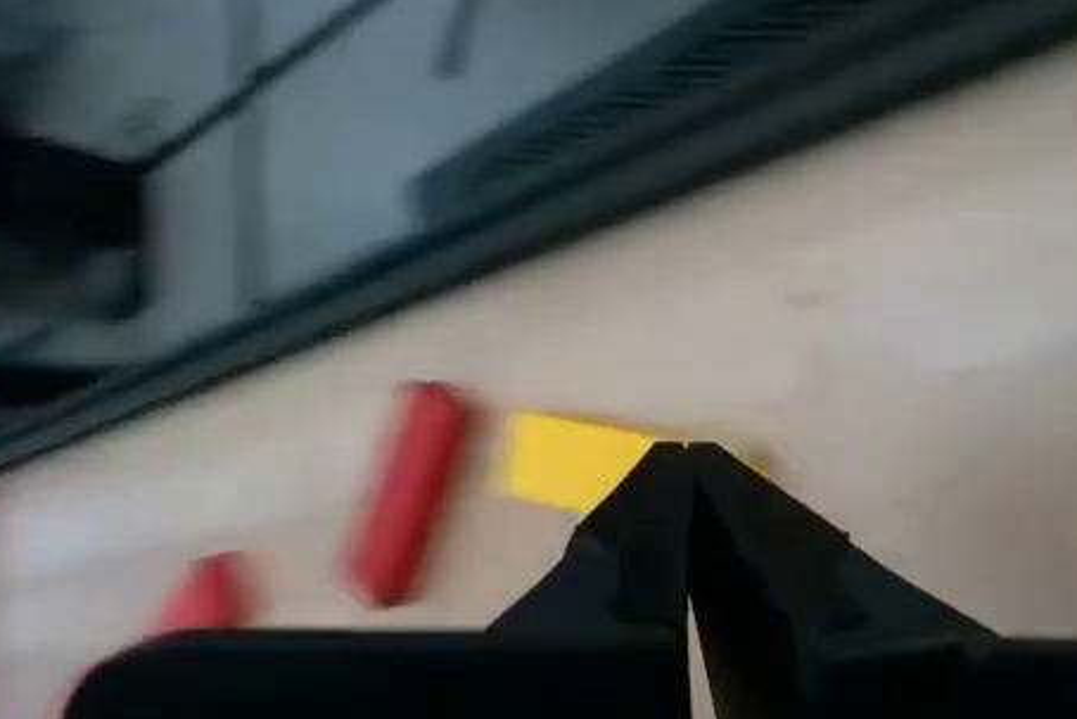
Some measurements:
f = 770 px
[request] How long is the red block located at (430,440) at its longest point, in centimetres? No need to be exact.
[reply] 8 cm
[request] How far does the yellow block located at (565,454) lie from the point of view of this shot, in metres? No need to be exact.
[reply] 0.23 m
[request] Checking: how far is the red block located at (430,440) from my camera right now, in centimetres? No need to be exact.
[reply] 26 cm
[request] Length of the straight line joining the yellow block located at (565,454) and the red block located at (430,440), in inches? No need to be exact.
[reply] 2 in
